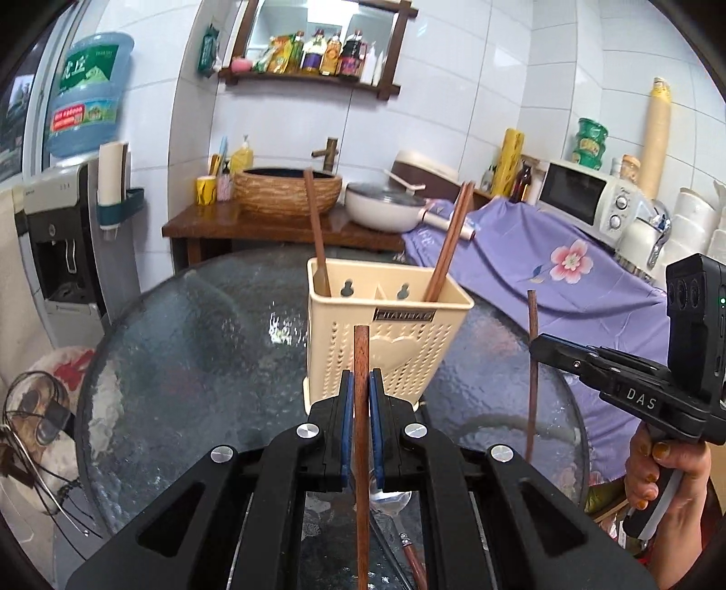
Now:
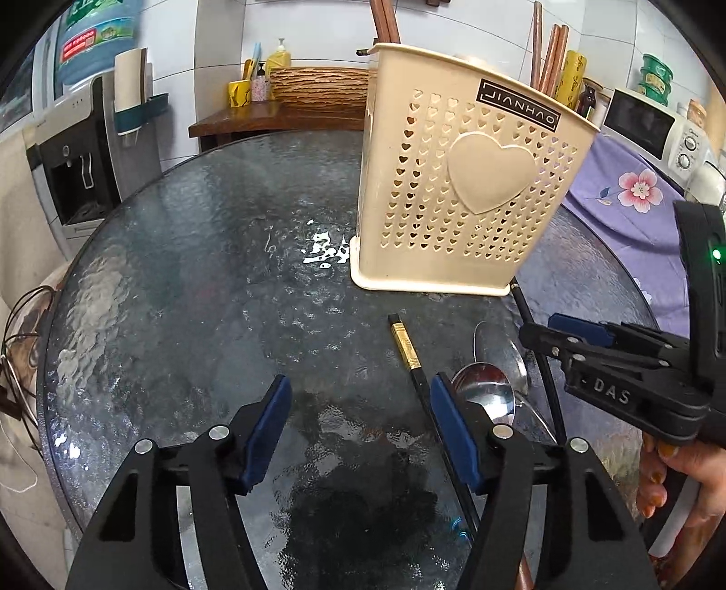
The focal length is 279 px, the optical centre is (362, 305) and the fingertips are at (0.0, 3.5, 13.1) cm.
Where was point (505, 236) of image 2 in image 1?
[405, 381]
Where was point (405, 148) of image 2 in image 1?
[330, 351]
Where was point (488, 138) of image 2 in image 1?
[382, 339]
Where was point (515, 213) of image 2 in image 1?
[409, 369]
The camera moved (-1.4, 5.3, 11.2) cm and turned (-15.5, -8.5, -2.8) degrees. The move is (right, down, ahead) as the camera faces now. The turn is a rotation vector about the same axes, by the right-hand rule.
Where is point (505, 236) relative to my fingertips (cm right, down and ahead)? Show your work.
Match in image 1: (405, 381)
Lens distortion: too large to triangulate
Estimated depth ≈ 16.7 cm
Right of the camera ≈ 9.6 cm
Down from the camera ≈ -4.6 cm
Offset = (right, down, depth) - fingertips = (9.6, -4.6, 16.7) - (0.0, 3.5, 13.1) = (9.6, -8.1, 3.6) cm
Is that point where the fingertips would close? no
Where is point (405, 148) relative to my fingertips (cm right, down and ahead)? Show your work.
Match in image 1: (330, 351)
Lens distortion: too large to triangulate
Estimated depth ≈ 12.3 cm
Right of the camera ≈ 2.1 cm
Down from the camera ≈ -7.9 cm
Offset = (right, down, depth) - fingertips = (2.1, -7.9, 12.3) - (0.0, 3.5, 13.1) = (2.1, -11.4, -0.8) cm
Is that point where the fingertips would close? no
